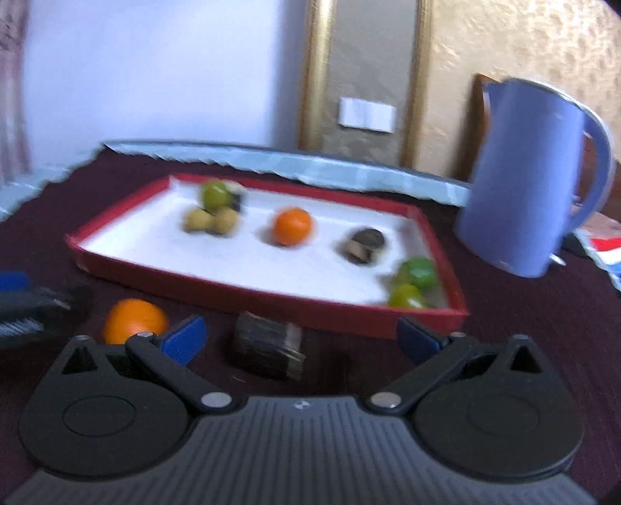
Compute the depth of the spot at pixel <127, 74> in camera coordinates.
[A] 780 mm [B] 400 mm
[A]
Find the distance between the spot at pixel <377, 255> and the camera.
[A] 144 mm [B] 259 mm
[B]
Let me know the depth of the spot at pixel <286, 163>.
[A] 557 mm [B] 1110 mm
[A]
How far from the camera would you say the spot at pixel <328, 98> is?
[A] 810 mm [B] 1304 mm [C] 503 mm [D] 312 mm
[A]
More than 1500 mm between the camera and the spot at pixel <466, 57>?
[A] No [B] Yes
[A]
Please give distance of the spot at pixel <466, 57> from the spot at pixel <369, 66>.
[A] 240 mm [B] 423 mm [C] 746 mm [D] 136 mm
[B]
